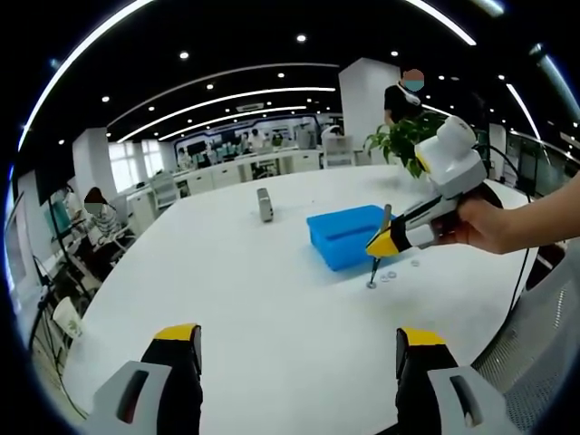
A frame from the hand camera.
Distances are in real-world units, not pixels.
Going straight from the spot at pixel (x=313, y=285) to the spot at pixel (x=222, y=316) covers 0.14 m.
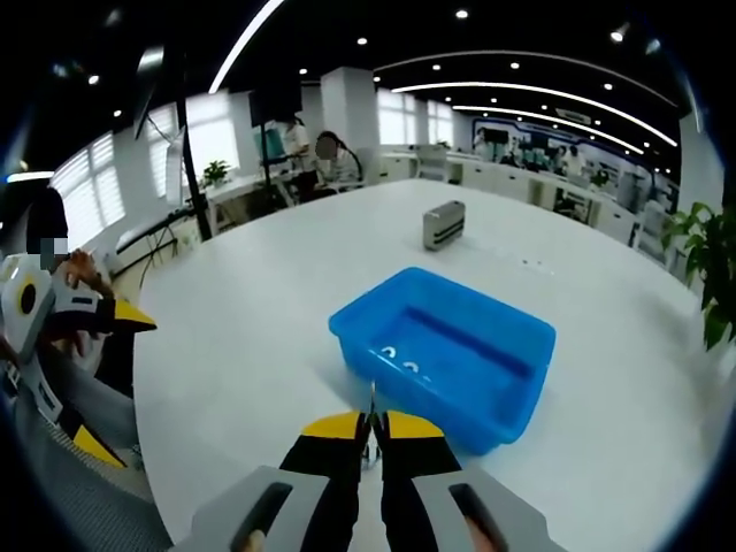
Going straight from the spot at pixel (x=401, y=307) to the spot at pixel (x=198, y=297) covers 0.33 m.
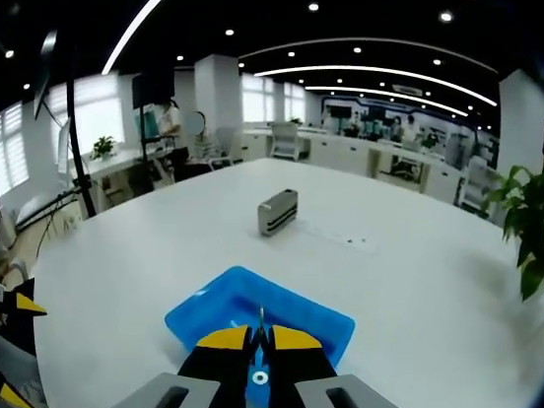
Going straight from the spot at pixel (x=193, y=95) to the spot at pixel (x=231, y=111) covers 1.14 m.
